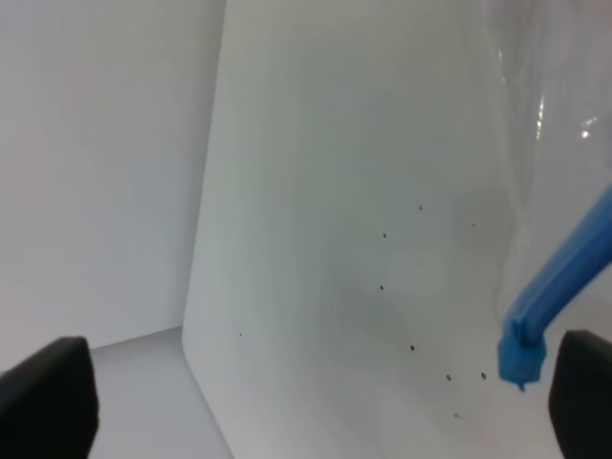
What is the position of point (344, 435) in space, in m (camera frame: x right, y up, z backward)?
(0.024, -0.147, -0.422)

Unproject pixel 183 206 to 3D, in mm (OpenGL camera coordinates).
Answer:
(-121, 25, -548)

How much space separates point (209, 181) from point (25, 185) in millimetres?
150

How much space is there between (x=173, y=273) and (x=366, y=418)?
0.941 feet

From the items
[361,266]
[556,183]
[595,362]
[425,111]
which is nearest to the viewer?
[595,362]

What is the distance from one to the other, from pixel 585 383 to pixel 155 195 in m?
0.460

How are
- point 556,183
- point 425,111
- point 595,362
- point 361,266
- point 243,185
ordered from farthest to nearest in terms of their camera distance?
point 243,185
point 361,266
point 425,111
point 556,183
point 595,362

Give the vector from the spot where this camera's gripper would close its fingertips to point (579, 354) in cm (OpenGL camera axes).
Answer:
(4.9, 0.7, 1.0)

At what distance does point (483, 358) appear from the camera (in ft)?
0.948

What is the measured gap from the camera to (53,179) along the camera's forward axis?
18.34 inches

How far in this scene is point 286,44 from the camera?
0.377 m

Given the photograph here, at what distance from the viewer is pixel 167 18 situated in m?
0.428

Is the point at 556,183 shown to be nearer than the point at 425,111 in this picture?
Yes

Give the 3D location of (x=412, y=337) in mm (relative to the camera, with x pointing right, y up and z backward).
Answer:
(58, -59, -331)

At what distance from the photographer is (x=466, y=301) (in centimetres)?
29.0

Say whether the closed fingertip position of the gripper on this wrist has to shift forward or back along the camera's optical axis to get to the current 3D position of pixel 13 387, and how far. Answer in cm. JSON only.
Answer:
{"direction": "back", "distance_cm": 2.6}

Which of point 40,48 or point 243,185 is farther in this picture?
point 243,185

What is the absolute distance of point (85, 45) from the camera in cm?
41.0

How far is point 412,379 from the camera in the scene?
341 mm

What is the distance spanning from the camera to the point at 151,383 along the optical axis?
645 mm

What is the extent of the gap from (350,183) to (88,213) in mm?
264

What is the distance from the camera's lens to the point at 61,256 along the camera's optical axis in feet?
1.704

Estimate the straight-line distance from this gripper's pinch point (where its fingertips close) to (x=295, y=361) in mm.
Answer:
348

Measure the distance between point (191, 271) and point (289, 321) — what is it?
19.4cm

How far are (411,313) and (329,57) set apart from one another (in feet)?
0.511

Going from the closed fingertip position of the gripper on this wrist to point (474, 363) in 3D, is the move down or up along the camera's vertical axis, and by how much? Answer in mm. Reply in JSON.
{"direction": "down", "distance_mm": 36}

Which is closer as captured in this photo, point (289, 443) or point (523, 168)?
point (523, 168)
